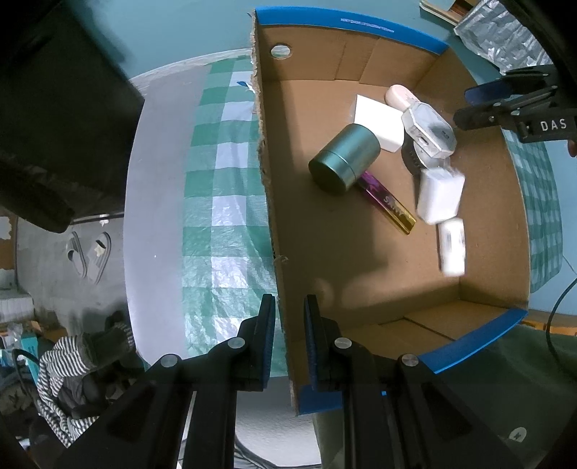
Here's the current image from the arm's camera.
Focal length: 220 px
Q: Give me the range from the camera to the flat white box seen at (379,120).
A: 19.1 cm.
Q: What gripper opening do I need for the green tin seen at (344,158)?
A: 4.0 cm.
Q: Compare the depth of the open cardboard box seen at (360,260) and the green tin seen at (344,158); which is closer to the camera?
A: The green tin.
Q: How far does the pale oval case seen at (398,96) lie from the point of view of this shot?
A: 19.8 cm.
